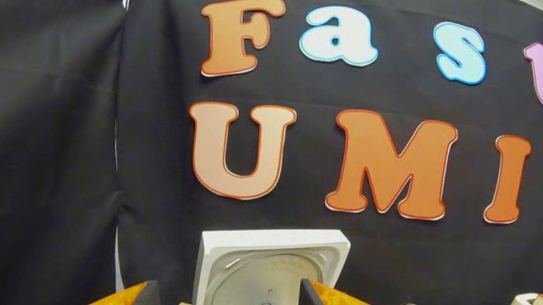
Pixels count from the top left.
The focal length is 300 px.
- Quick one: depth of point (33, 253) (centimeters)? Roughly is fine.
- About 54 cm.
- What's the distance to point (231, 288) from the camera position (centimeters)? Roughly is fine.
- About 38 cm.
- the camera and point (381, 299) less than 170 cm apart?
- Yes.
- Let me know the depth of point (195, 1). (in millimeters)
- About 901 mm.
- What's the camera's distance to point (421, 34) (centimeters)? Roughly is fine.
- About 78 cm.
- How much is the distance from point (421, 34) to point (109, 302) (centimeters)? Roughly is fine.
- About 100 cm.
